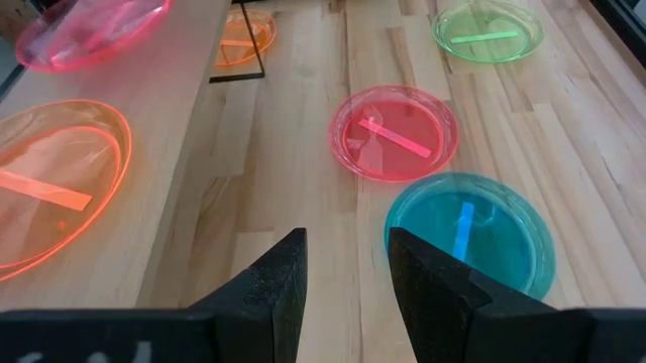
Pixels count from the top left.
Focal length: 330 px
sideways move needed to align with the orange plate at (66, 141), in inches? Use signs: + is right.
-8.6
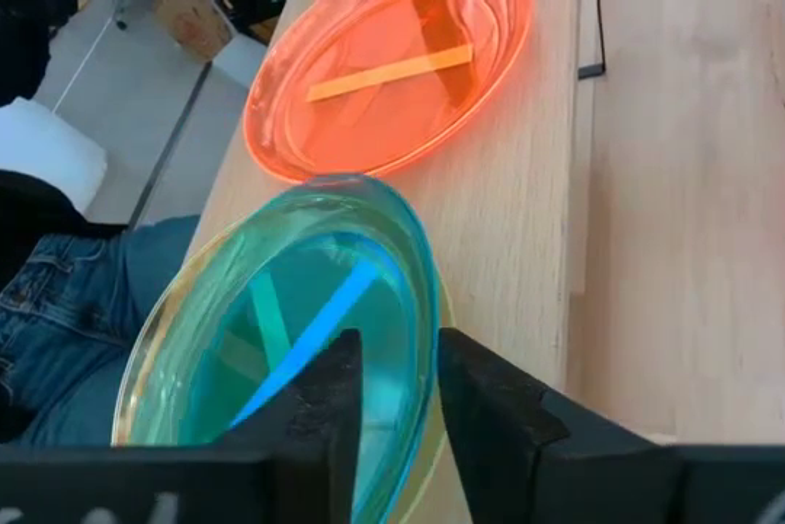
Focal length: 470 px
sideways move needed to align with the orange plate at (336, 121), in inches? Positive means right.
-0.9
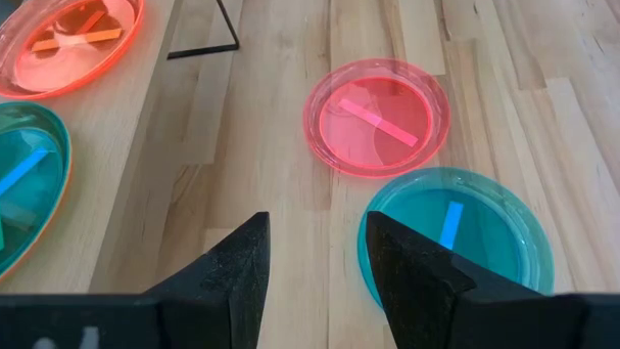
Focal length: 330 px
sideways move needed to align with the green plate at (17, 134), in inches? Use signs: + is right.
-9.1
